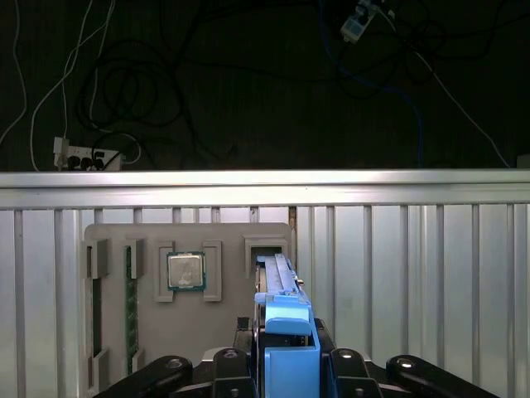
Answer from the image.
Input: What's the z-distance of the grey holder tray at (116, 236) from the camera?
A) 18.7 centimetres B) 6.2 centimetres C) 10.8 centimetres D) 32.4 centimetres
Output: D)
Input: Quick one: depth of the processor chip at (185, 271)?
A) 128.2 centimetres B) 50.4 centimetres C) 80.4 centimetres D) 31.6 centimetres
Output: D)
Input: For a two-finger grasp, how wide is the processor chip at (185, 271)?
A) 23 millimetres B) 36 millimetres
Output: B)
